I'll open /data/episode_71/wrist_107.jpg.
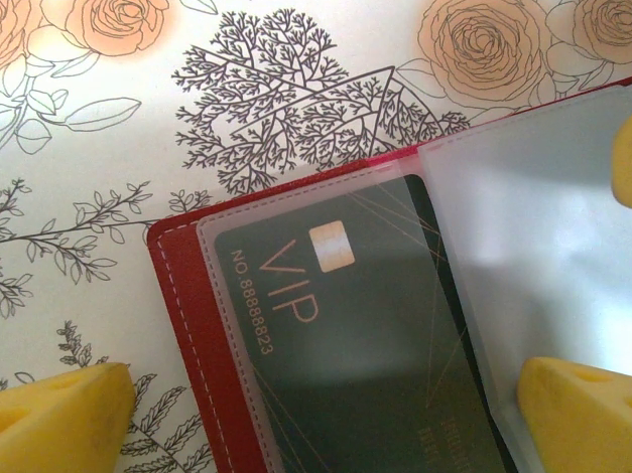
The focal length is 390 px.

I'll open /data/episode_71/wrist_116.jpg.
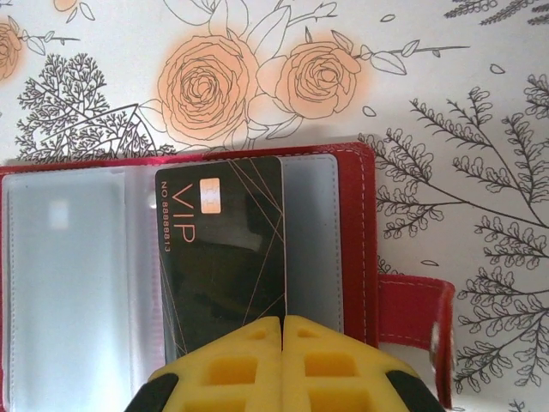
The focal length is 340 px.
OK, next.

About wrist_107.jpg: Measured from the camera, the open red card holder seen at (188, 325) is 9.2 centimeters away.
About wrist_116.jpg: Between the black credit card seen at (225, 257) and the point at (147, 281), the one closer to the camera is the black credit card seen at (225, 257).
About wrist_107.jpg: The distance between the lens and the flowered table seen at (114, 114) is 10.6 centimeters.
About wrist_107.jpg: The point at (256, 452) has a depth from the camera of 8.9 centimeters.
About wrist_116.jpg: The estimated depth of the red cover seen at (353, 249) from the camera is 10.2 centimeters.
